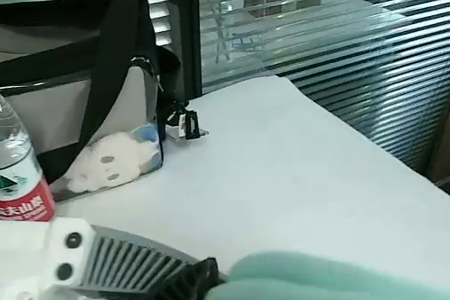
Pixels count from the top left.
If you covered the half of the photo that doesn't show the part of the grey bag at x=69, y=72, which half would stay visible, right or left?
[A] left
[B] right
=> A
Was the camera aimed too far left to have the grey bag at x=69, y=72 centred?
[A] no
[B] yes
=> A
